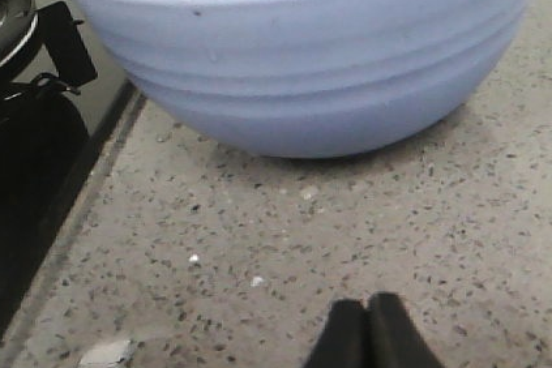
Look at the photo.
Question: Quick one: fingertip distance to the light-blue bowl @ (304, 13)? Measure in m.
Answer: 0.069

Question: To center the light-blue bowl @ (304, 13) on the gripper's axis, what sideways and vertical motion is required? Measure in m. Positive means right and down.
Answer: -0.014, -0.055

